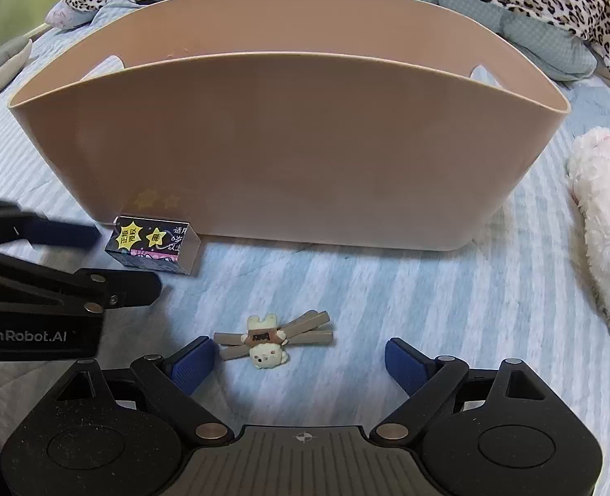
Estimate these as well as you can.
Between the surface at 246,108 and the striped bedcover @ 428,311, the one closer to the camera is the surface at 246,108.
The camera is separated from the surface at 70,165 by 12.0 centimetres.
From the viewpoint of this photo, the surface at 270,33 is 22.5 centimetres away.
The distance of the surface at 270,33 from the striped bedcover @ 428,311 is about 25.9 centimetres.
With the surface at 177,102 set to zero depth, the surface at 508,230 sits at 9.7 centimetres.
The distance between the lens and the surface at 137,167 is 12.1 centimetres.
The surface at 246,108 and the surface at 70,165 are 10.5 centimetres apart.
